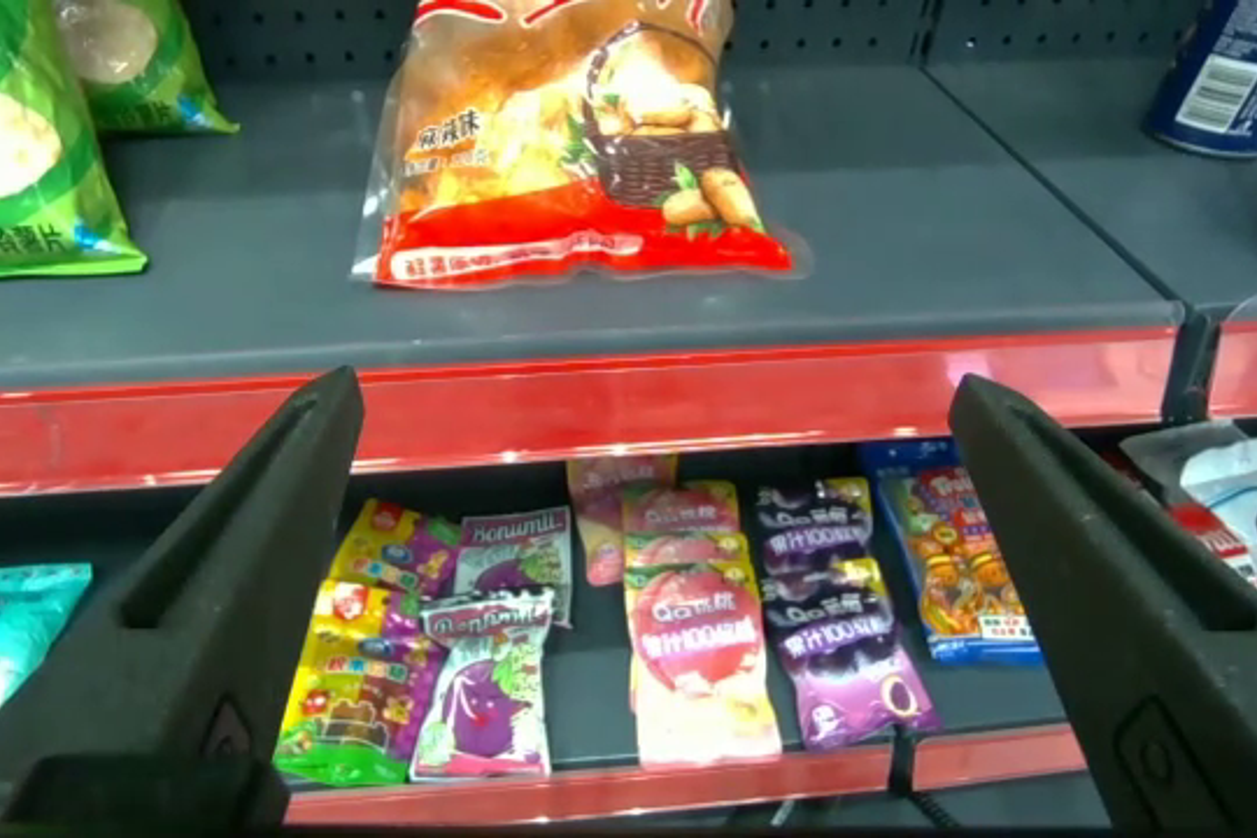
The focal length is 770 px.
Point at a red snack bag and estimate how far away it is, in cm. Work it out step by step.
Pixel: (555, 166)
Opposite edges: (380, 144), (732, 144)
Size in the image = 732 - 380 = 352 px
True size ≈ 15.0 cm
Distance from the camera = focal length * true size / size in the image = 770 * 15.0 / 352 = 32.8 cm
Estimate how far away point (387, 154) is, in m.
0.33
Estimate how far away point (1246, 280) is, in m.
0.34
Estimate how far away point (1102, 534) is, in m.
0.09
